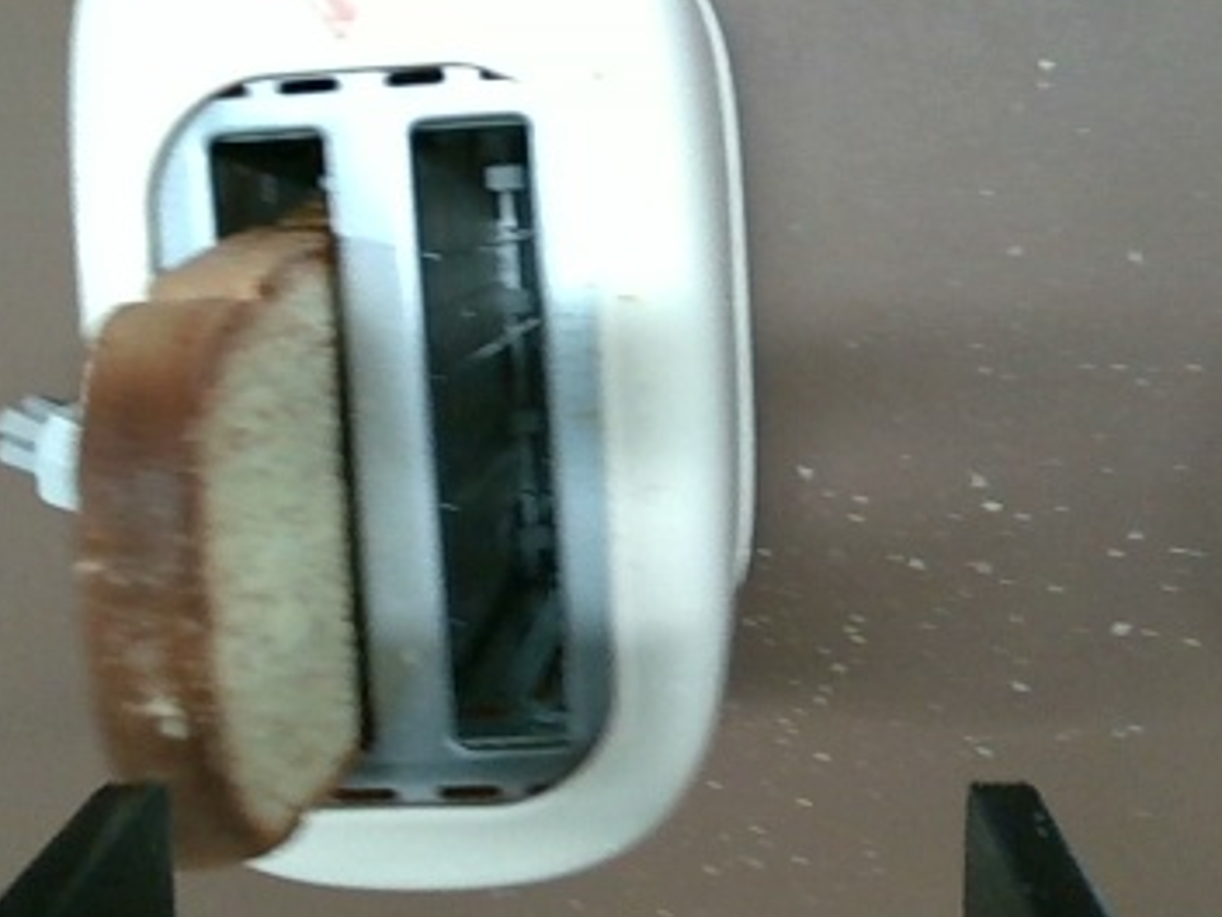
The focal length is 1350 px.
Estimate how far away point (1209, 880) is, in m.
0.430
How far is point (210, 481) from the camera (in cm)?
20.7
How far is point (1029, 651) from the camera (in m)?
0.428
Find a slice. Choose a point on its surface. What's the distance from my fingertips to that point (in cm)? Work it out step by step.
Where the fingertips would meet: pixel (573, 812), depth ~ 16.4 cm
Slice: pixel (210, 522), depth ~ 20.7 cm
Ahead = object depth - fingertip depth = 20.7 - 16.4 = 4.3 cm
Right of the fingertips ~ -5.9 cm
Down from the fingertips ~ -2.8 cm
Total distance = sqrt(ahead**2 + right**2 + down**2) = sqrt(4.3**2 + (-5.9)**2 + (-2.8)**2) = 7.8 cm
